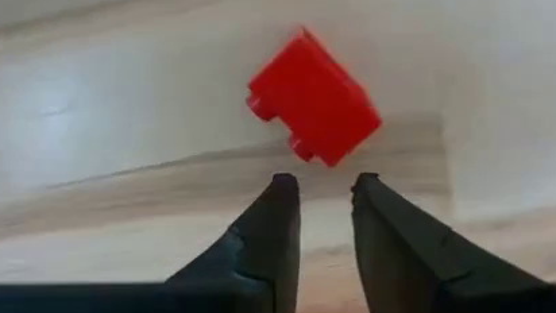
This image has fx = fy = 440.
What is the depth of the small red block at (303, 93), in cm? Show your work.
Physical span ≈ 3.4 cm
Edge pixels: (270, 60), (356, 146)
Span in pixels = √((356 - 270)² + (146 - 60)²) = 122 px
Depth = focal length × physical span / span in pixels = 440 × 3.4 / 122 = 12.3 cm
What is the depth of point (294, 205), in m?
0.087
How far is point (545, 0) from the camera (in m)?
0.133
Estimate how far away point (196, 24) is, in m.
0.137
